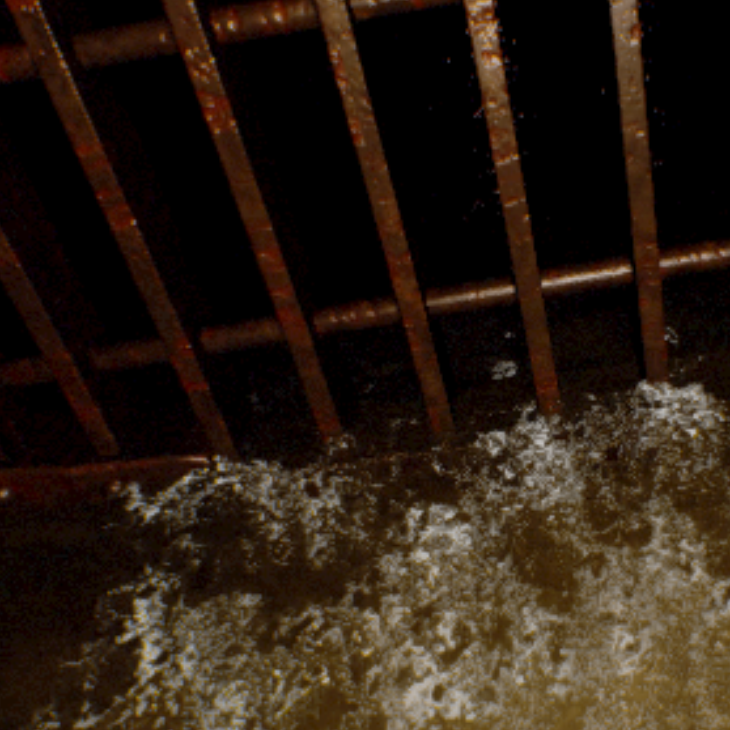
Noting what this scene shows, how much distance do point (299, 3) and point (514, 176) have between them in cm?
58

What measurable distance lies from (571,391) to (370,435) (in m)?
0.60

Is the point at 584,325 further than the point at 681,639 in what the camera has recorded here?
Yes

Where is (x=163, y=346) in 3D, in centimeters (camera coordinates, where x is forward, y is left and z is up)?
(238, 50, 4)

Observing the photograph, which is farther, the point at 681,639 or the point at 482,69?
the point at 482,69

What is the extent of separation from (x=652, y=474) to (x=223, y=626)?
1188 millimetres

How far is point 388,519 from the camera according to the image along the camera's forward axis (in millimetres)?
2368

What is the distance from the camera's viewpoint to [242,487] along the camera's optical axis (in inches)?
95.7

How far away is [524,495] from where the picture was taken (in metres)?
2.28

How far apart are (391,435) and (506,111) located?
38.4 inches

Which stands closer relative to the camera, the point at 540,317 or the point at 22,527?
the point at 540,317

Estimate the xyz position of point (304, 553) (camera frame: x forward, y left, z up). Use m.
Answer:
(2.34, 0.15, -0.52)

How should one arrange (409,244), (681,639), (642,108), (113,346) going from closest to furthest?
(681,639), (642,108), (409,244), (113,346)

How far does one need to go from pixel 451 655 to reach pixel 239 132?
1.26 meters

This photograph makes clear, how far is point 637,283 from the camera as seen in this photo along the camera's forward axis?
2.03 m

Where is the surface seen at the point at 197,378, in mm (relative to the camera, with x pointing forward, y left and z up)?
(2322, 407, -42)

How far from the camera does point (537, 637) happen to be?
1.83m

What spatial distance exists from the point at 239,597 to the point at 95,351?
0.75m

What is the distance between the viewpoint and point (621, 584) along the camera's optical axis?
1.89 metres

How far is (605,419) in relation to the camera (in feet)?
7.23

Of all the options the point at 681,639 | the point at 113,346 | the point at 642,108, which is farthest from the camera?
the point at 113,346

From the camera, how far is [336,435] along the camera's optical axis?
2.36 metres

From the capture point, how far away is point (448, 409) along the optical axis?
2281mm
